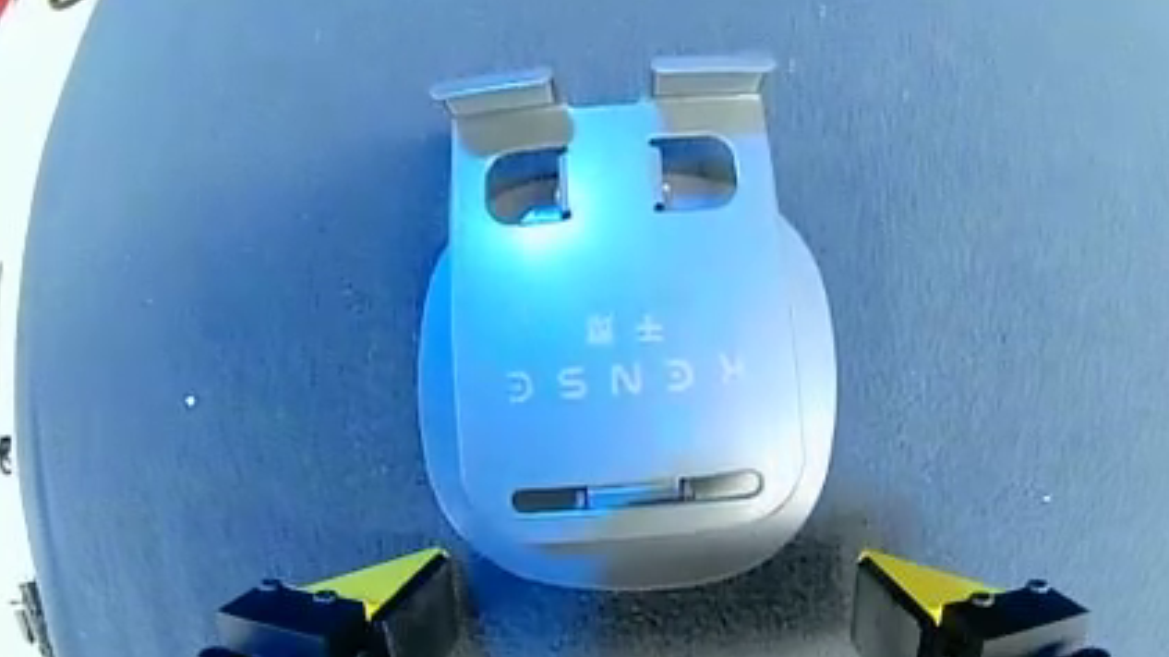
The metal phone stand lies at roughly 9 centimeters from the camera.
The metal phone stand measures 8 centimeters across.
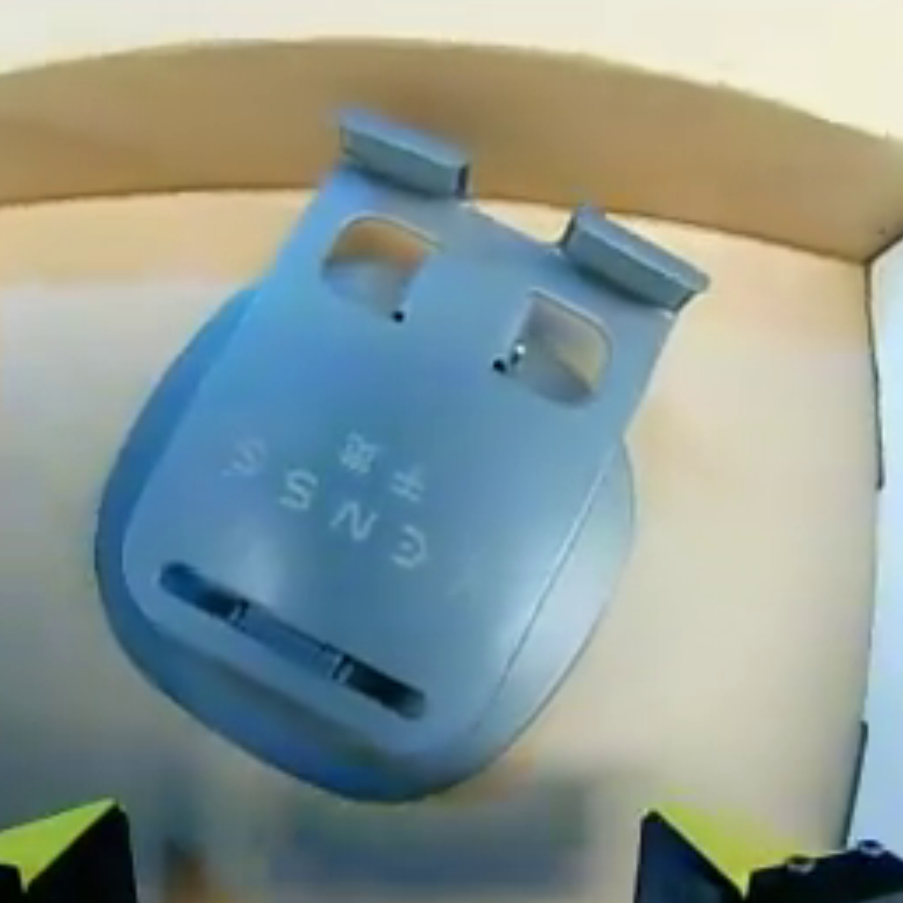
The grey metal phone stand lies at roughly 10 centimeters from the camera.
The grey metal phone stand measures 8 centimeters across.
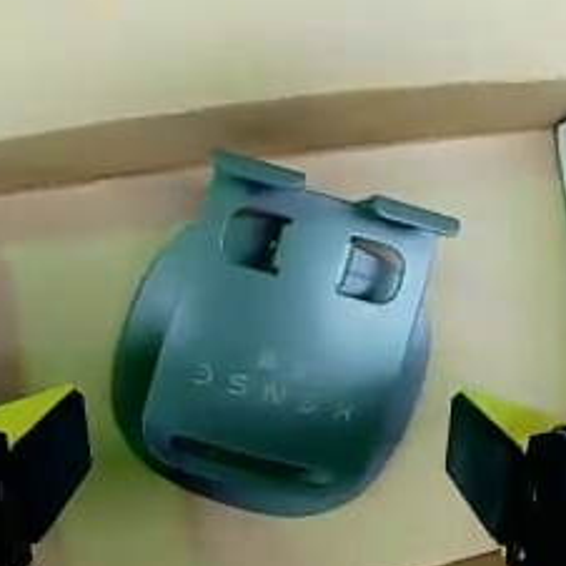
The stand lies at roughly 12 centimeters from the camera.
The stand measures 8 centimeters across.
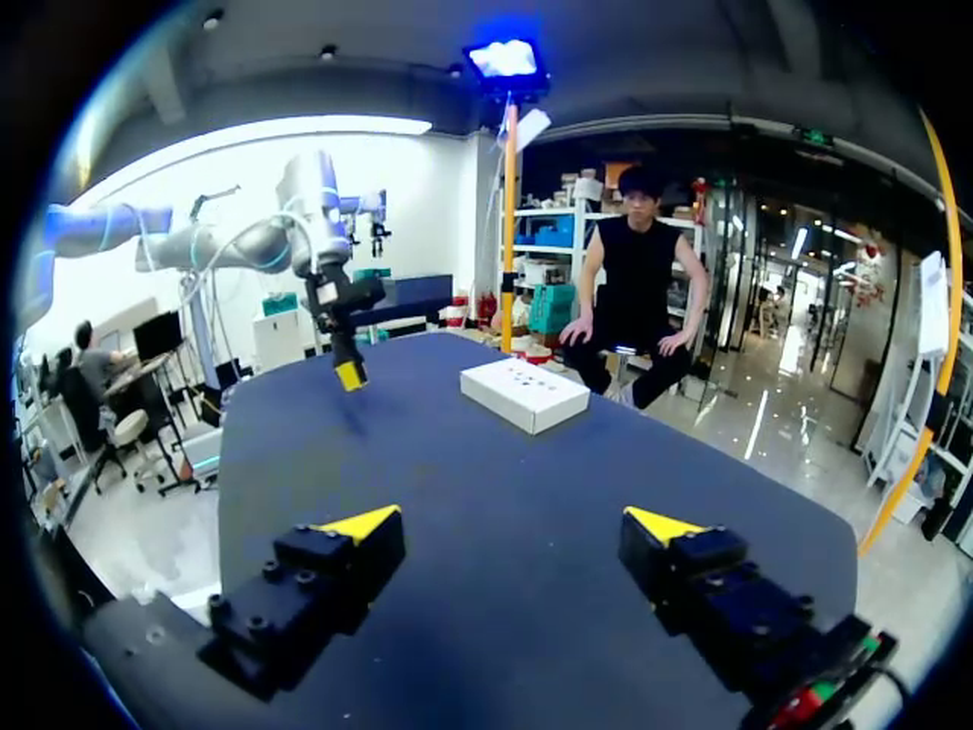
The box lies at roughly 54 centimeters from the camera.
